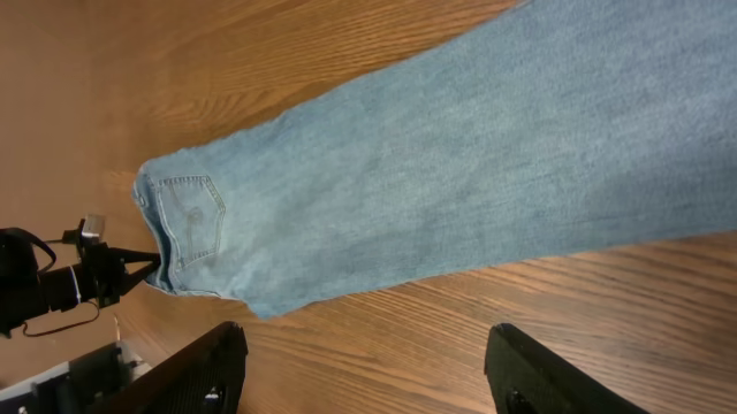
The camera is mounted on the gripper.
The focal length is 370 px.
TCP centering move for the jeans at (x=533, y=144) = right by 4.7 in, then up by 0.0 in
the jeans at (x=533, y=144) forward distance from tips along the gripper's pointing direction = 7.4 in
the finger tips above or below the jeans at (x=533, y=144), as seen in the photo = below
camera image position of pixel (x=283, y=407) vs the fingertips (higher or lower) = lower
